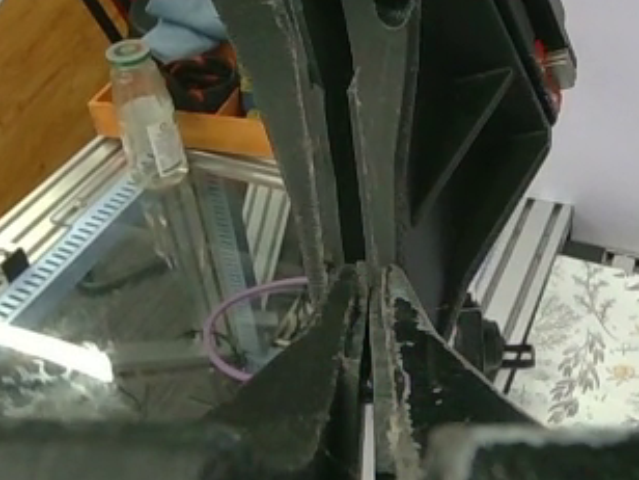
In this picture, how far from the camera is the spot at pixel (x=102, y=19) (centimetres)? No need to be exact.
173 centimetres

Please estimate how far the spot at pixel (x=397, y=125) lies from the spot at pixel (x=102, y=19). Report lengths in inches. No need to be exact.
67 inches

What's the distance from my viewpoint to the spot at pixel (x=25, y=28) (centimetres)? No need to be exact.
228 centimetres

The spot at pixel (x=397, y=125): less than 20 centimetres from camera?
yes

